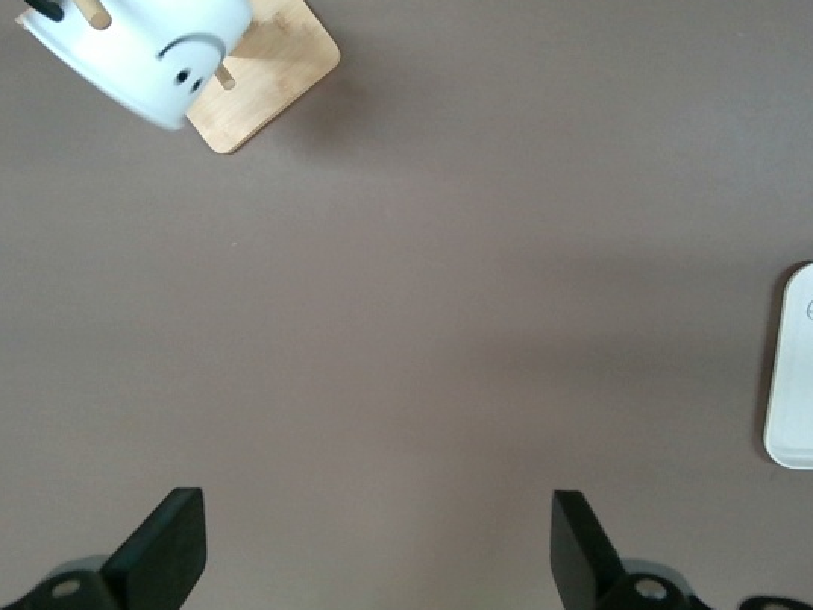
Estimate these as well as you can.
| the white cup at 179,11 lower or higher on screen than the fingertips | higher |
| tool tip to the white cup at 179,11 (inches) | 11 |
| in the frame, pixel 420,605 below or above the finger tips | below |
